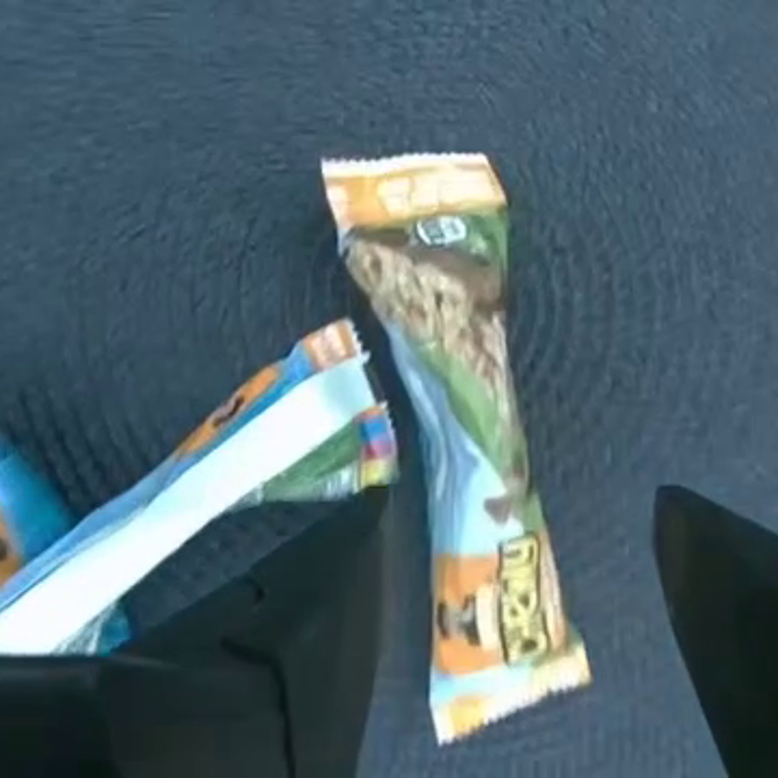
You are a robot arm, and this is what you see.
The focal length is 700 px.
Right now, the blue-and-white bar @ (165, 515) is 3 inches from the gripper tips.
